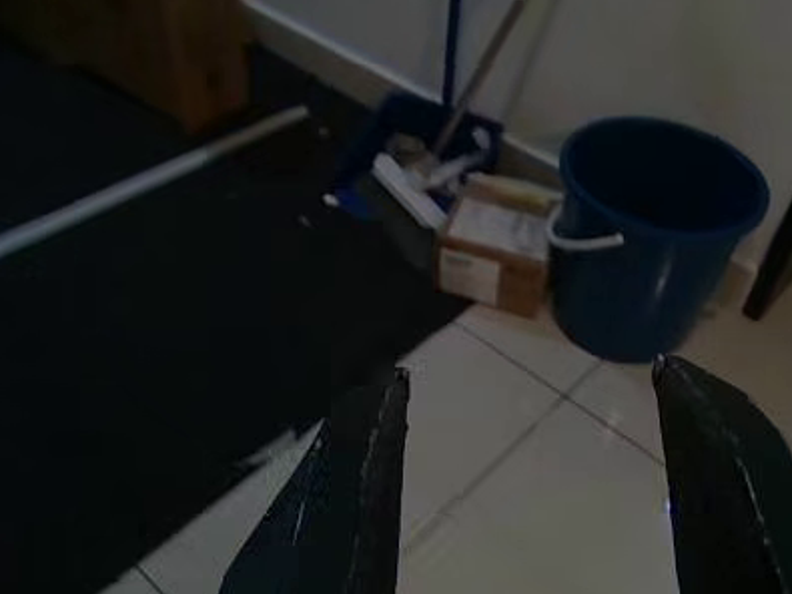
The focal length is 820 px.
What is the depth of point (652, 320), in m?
1.079
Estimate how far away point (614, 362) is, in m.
1.136
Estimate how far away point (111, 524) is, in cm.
89.0
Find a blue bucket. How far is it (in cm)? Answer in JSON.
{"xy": [612, 300], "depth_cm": 106.6}
